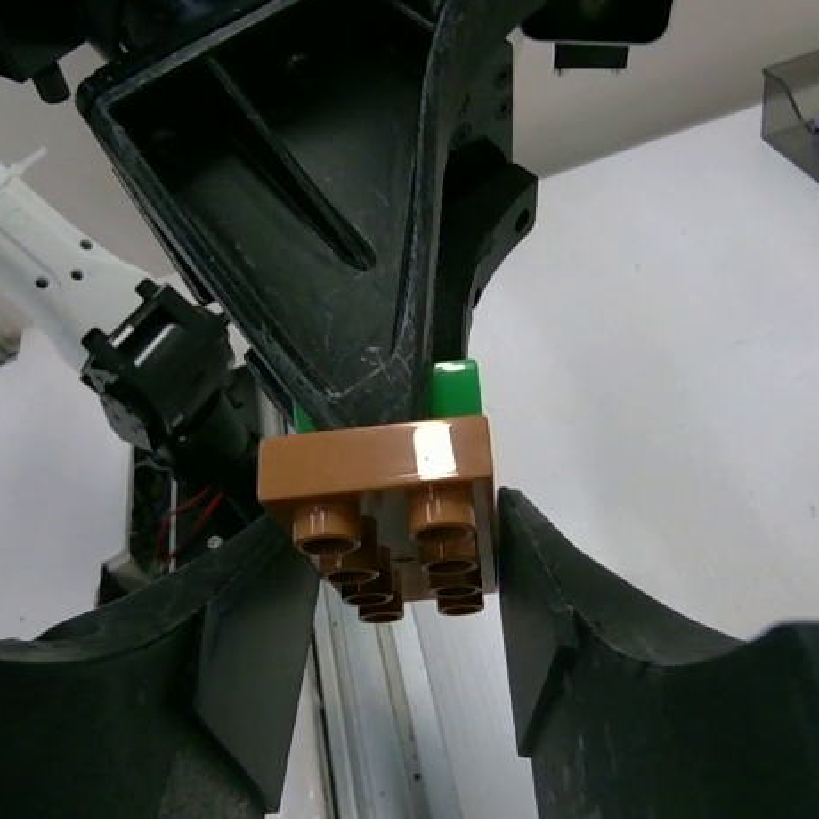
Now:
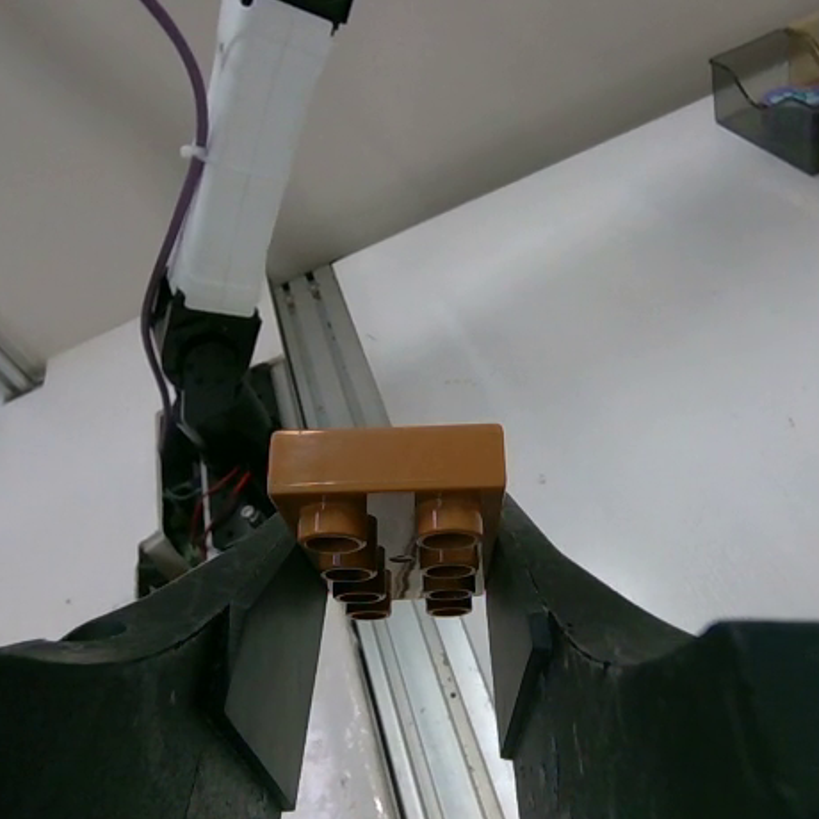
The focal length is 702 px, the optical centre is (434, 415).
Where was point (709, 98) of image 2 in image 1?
[757, 110]
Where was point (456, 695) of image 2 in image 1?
[419, 777]
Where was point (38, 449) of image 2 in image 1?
[4, 432]
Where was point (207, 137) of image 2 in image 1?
moved
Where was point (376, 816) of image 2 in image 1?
out of view
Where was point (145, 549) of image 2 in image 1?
[108, 568]
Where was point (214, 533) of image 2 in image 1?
[178, 559]
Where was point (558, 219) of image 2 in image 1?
[579, 232]
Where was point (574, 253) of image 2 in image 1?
[593, 275]
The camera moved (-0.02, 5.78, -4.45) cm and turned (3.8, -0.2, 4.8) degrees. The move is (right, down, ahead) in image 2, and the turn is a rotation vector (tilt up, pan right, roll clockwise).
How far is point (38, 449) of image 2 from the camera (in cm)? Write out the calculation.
In image 1: (4, 432)
Lens distortion: small
Without the rotation = (4, 432) rotated by (-3.8, 0.2, -4.8) degrees = (10, 515)
Shift in y = 515 - 449 = 66 px
Pixels from centre = 515 - 415 = 100 px
Depth = (focal length · move down - pixels from centre · move ahead) / shift = (702 · 5.78 - 100 · (-4.45)) / 66 = (4057.56 - (-445)) / 66 = 4502.56 / 66 = 68.2 cm
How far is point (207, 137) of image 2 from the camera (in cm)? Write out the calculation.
In image 1: it moved, so can't triangulate
Depth by eye ≈ 42.3 cm
